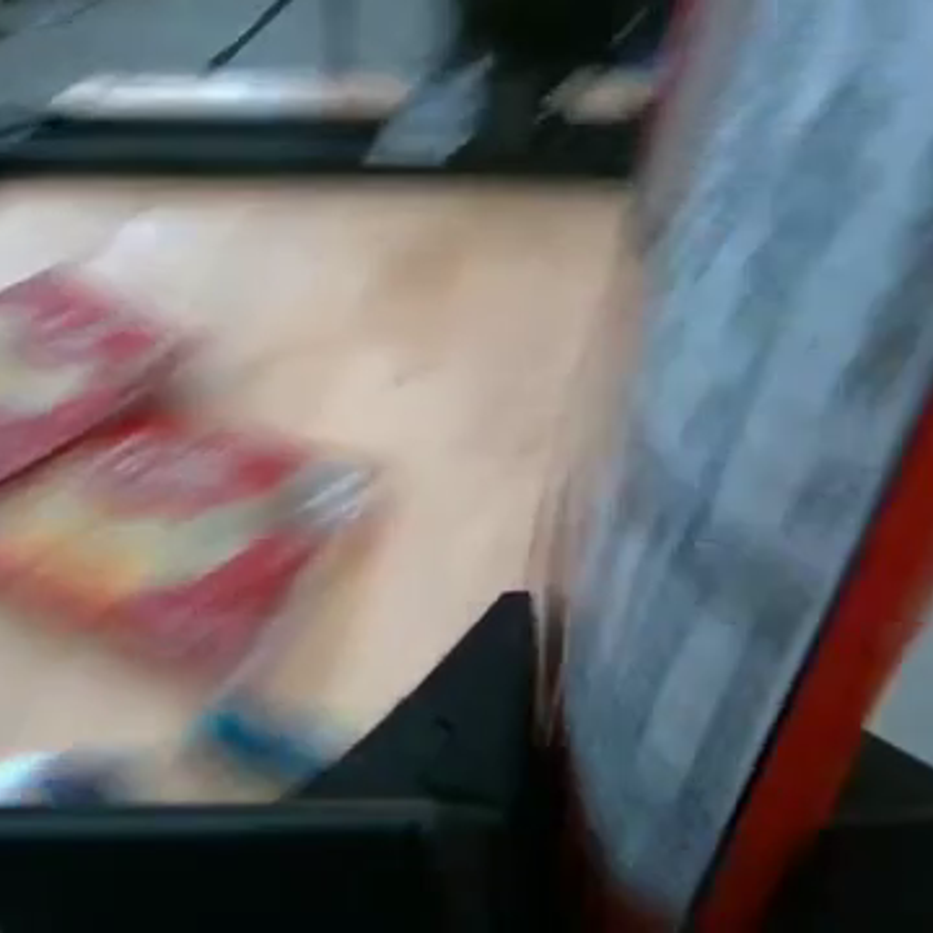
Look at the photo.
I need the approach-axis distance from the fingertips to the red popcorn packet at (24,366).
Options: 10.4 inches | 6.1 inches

10.4 inches

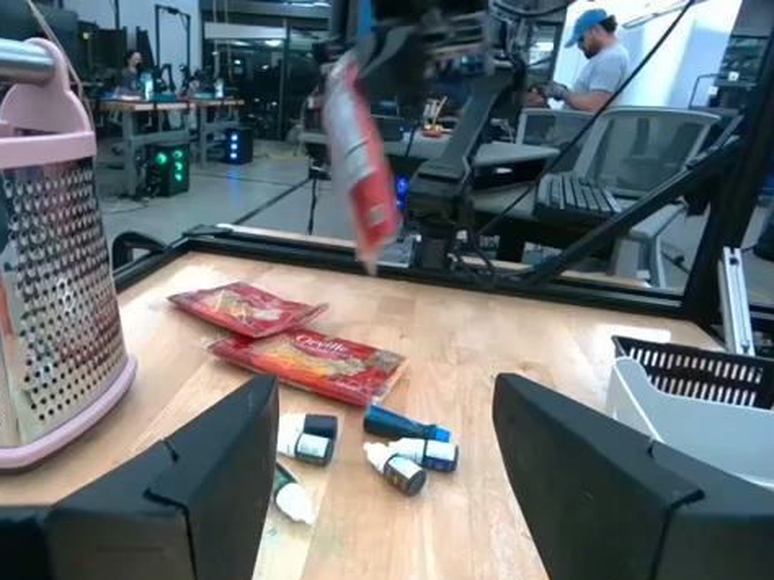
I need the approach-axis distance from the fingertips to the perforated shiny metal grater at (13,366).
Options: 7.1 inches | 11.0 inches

7.1 inches

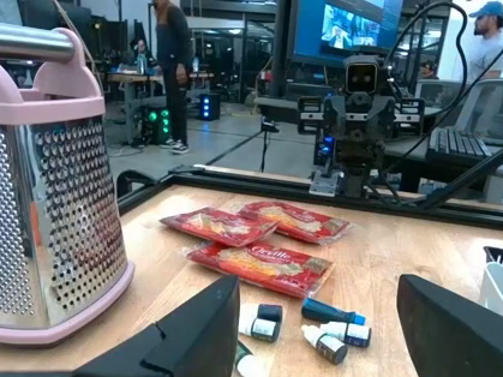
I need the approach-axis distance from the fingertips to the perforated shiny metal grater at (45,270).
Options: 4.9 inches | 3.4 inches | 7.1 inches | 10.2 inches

7.1 inches

